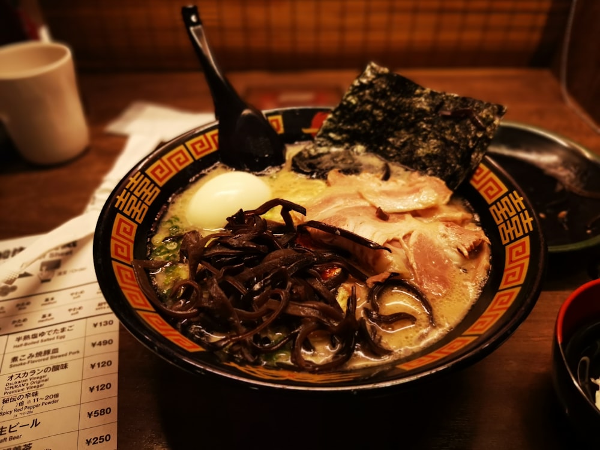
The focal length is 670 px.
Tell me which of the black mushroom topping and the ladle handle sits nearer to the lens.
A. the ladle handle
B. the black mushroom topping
B. the black mushroom topping
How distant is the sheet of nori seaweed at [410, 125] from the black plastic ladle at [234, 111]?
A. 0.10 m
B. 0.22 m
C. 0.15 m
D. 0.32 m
A. 0.10 m
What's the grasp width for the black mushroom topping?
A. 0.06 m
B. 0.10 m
B. 0.10 m
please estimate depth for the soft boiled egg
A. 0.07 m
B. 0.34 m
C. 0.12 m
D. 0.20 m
B. 0.34 m
